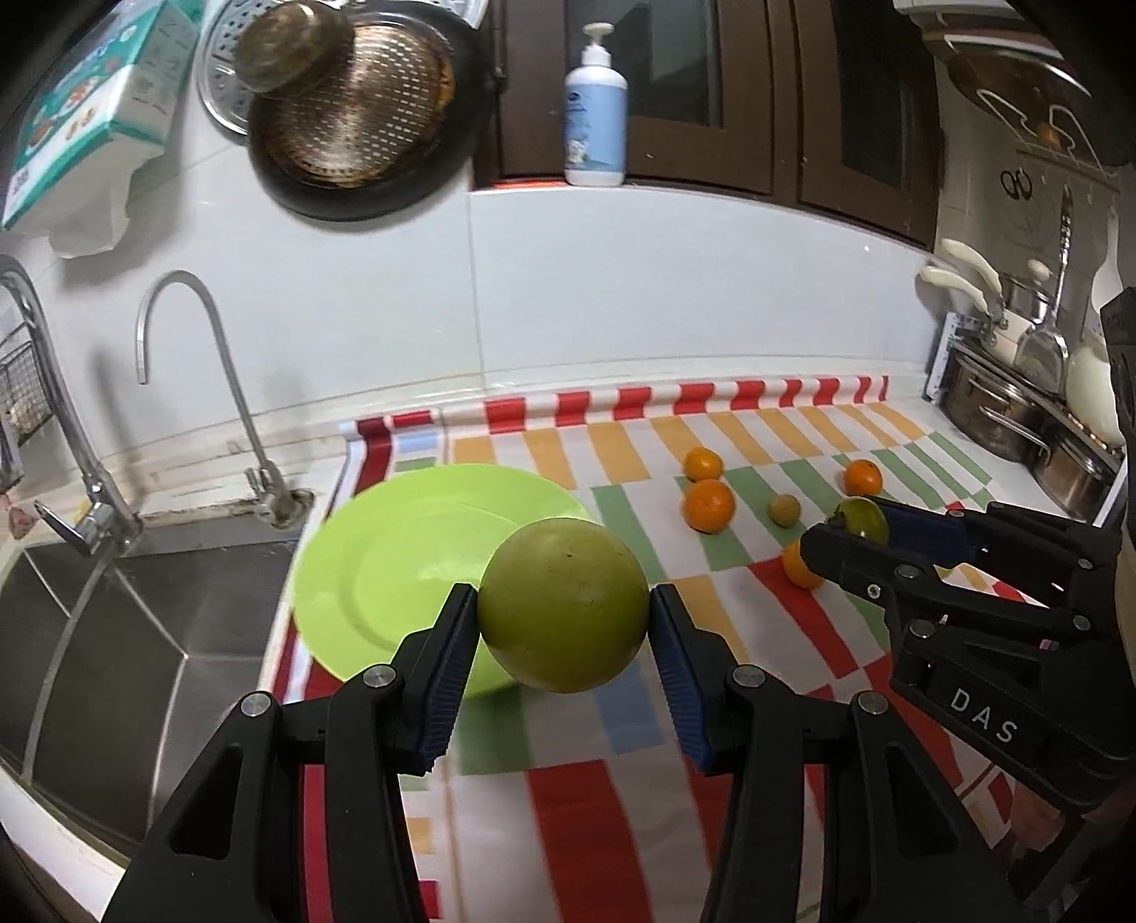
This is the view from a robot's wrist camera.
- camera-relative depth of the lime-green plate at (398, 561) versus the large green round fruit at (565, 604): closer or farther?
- Farther.
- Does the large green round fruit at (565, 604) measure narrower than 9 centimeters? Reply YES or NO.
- YES.
